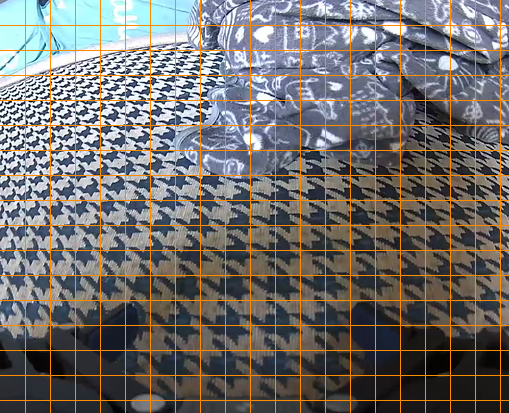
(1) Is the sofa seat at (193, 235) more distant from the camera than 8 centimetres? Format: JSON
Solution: {"result": true}
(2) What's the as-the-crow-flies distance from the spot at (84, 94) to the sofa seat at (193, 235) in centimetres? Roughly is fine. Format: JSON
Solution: {"result_cm": 29}
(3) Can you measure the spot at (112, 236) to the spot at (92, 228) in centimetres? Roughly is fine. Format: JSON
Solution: {"result_cm": 2}
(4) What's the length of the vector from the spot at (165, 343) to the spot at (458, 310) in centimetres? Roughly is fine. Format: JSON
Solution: {"result_cm": 15}
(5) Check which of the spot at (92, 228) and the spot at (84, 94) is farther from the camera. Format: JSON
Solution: {"result": "spot at (84, 94)"}
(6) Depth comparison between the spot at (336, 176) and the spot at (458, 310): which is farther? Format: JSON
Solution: {"result": "spot at (336, 176)"}
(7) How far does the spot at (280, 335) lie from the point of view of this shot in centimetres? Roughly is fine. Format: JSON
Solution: {"result_cm": 15}
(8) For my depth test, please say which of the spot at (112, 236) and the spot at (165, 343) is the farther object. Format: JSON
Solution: {"result": "spot at (112, 236)"}
